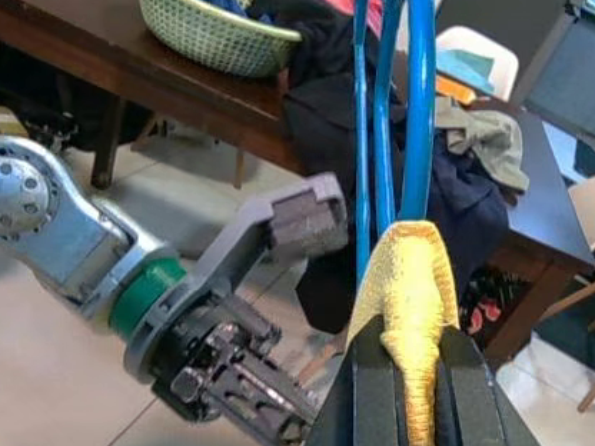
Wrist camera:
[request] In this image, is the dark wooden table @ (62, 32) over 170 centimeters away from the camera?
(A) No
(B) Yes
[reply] (A)
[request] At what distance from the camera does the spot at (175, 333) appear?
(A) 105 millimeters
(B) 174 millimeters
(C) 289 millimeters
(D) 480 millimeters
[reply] (C)
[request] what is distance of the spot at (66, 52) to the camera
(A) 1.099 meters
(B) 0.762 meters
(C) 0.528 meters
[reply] (B)
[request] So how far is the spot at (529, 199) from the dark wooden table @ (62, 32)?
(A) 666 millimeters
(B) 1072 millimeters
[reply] (A)
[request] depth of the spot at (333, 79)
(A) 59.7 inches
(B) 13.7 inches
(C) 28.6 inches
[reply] (C)
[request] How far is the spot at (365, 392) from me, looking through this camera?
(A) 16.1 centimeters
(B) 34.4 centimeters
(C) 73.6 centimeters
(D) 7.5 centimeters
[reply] (D)
